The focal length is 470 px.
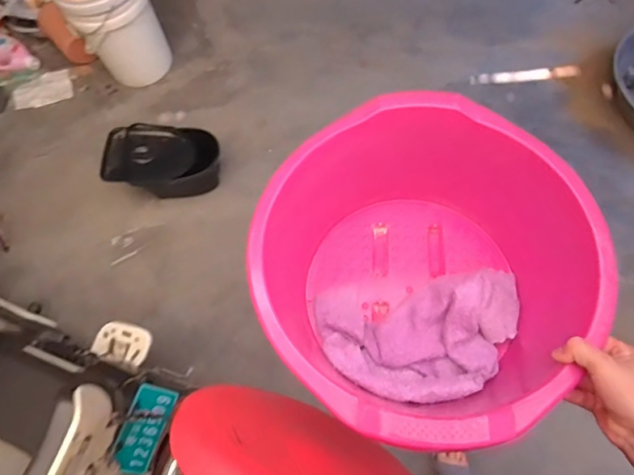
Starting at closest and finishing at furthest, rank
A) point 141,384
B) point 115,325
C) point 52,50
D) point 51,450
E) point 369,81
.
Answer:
point 51,450
point 141,384
point 115,325
point 369,81
point 52,50

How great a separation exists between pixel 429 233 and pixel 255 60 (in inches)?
69.53

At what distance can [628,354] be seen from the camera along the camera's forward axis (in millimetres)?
446

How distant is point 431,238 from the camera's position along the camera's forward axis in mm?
718

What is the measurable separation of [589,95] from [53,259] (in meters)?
2.318

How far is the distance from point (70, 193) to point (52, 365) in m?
1.015

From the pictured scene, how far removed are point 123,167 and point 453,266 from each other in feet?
4.641

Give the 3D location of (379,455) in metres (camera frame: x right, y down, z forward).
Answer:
(0.074, 0.257, 0.551)

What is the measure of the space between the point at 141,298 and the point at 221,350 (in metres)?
0.409

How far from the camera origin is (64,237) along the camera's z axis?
5.748 feet

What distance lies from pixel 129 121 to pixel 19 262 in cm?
76.4

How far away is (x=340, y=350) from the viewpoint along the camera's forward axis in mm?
636

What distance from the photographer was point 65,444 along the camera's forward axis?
705 mm

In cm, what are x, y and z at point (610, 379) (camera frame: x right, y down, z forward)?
(26.4, 12.7, 42.0)

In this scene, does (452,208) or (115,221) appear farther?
(115,221)

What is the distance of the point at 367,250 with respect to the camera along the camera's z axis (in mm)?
717

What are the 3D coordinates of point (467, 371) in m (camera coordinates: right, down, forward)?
(0.194, 0.172, 0.600)

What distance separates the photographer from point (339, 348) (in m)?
0.637

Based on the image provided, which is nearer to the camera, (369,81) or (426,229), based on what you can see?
(426,229)

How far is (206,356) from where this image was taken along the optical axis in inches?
64.93

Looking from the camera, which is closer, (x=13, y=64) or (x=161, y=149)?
(x=161, y=149)

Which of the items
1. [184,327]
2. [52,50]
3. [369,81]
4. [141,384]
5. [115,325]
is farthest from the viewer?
[52,50]

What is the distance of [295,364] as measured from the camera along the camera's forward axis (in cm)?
47.9
